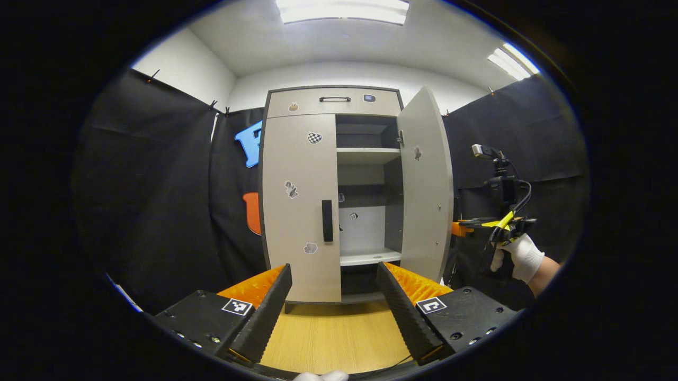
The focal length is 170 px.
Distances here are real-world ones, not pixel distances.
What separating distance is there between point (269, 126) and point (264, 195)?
0.27 meters

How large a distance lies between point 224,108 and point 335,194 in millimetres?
1262

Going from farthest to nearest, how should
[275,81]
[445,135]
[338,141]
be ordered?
[275,81]
[338,141]
[445,135]

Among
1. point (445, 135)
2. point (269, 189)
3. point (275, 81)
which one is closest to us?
point (445, 135)

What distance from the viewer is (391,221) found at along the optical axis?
723 mm

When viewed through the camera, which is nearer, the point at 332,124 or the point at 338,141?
the point at 332,124

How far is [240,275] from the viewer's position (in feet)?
2.89

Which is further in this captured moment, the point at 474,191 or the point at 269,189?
the point at 474,191

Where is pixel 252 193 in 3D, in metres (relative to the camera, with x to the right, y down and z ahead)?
(-0.488, 0.007, 0.905)

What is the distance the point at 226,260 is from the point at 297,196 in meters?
0.85

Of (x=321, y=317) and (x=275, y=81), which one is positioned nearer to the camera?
(x=321, y=317)

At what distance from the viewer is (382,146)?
0.79 m

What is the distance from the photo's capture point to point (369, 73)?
1224 mm

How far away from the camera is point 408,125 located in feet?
1.58

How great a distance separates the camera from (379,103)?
544 millimetres

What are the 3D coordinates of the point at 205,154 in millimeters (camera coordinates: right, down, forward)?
(-812, -269, 798)

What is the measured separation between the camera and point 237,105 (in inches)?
47.56

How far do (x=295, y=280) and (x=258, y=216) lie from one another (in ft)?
1.74

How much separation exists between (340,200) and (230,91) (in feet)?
5.70

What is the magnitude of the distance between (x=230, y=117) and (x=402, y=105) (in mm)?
1053

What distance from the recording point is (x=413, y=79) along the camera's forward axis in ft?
3.85

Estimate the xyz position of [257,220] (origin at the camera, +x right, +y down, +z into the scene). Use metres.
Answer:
(-0.460, 0.186, 0.907)

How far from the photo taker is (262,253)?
91.3 centimetres
